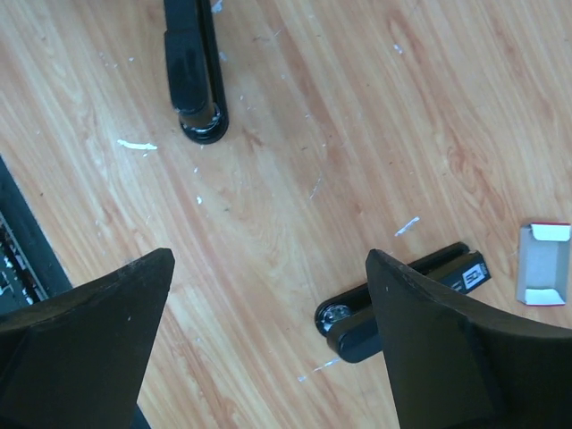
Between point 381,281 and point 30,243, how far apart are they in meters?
0.319

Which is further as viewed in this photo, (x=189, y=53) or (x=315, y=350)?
(x=315, y=350)

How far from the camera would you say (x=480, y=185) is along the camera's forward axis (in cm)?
31.2

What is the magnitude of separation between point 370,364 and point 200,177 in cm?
23.1

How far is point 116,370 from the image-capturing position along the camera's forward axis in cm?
10.1

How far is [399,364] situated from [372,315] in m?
0.160

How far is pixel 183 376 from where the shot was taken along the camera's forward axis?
1.043ft

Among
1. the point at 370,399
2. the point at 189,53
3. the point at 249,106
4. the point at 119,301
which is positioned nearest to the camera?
the point at 119,301

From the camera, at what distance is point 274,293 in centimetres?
31.5

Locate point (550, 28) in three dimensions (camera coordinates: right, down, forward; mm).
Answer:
(234, -162, 303)

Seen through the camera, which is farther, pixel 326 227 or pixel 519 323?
pixel 326 227

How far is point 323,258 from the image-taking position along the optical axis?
0.314m

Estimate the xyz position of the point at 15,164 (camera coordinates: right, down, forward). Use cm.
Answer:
(-23.4, -4.2, 30.0)

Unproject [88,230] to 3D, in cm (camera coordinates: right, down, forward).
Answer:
(-17.3, 1.6, 30.6)

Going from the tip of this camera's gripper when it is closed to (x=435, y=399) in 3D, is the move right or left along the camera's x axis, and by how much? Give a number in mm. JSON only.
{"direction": "right", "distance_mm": 44}

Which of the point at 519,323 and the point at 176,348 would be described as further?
the point at 176,348

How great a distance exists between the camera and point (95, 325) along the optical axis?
0.089m

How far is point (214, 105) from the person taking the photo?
28.3cm

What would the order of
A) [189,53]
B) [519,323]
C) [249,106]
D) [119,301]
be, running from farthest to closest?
[249,106] > [189,53] > [119,301] > [519,323]

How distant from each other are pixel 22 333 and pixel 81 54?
1.005ft

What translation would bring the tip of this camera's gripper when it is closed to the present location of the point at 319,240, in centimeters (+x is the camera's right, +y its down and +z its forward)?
(3.9, 0.6, 16.3)

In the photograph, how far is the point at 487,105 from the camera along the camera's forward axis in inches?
12.09

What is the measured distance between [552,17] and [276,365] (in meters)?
0.395

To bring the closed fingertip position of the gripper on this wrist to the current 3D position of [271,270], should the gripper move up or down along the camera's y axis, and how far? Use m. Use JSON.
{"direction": "down", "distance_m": 0.033}

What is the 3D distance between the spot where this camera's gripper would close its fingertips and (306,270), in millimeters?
170

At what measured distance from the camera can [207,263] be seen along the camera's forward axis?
31.1 centimetres

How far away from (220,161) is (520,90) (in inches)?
10.81
